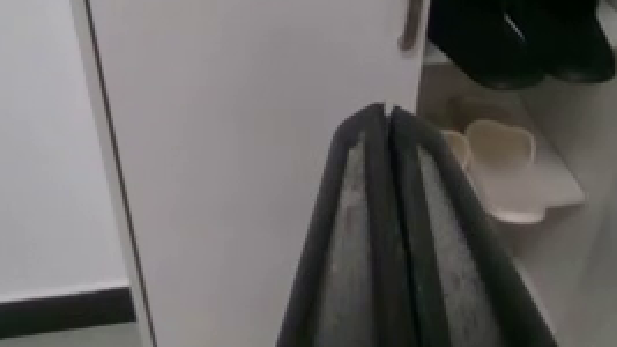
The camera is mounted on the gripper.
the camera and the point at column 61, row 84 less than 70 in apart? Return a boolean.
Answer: true
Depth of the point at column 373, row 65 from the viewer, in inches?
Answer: Around 21.3 in.
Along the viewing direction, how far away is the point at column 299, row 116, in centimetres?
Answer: Maybe 55.5 cm.
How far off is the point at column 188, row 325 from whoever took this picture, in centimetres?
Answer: The depth is 68.6 cm.
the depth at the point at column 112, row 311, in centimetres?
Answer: I'd say 102.6 cm.
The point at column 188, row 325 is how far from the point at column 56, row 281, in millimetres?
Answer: That's roughly 364 mm.
